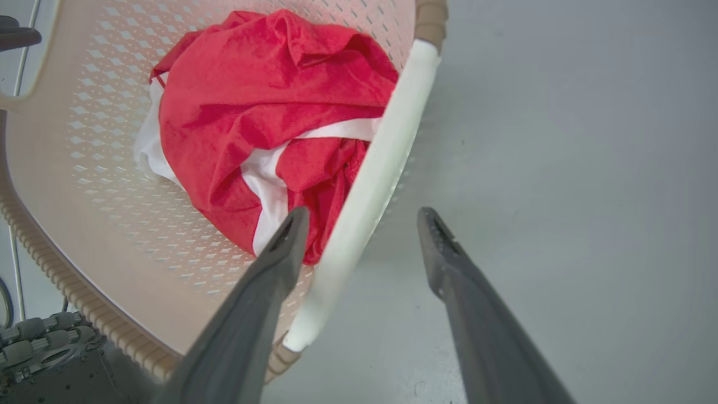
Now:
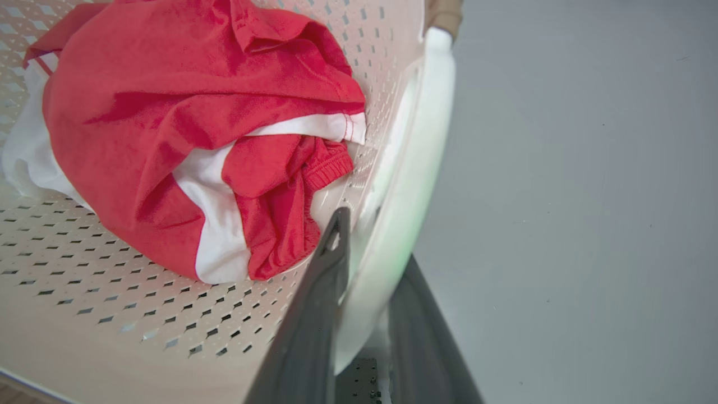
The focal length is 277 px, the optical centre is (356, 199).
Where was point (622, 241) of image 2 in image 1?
out of view
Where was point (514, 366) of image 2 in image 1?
out of view
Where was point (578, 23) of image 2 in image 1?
out of view
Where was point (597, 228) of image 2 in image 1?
out of view
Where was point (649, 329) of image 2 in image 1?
out of view
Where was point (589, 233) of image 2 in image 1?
out of view
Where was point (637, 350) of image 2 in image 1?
out of view
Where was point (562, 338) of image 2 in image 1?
out of view
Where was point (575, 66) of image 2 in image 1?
out of view
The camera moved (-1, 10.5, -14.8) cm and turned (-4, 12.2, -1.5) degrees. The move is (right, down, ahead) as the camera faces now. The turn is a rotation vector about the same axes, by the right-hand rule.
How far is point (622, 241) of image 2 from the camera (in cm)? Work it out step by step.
Match in image 1: out of view, so can't triangulate
Depth by eye ≈ 33.8 cm
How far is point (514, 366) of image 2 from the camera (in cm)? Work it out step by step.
Match in image 1: out of view, so can't triangulate
Depth by eye ≈ 33.7 cm
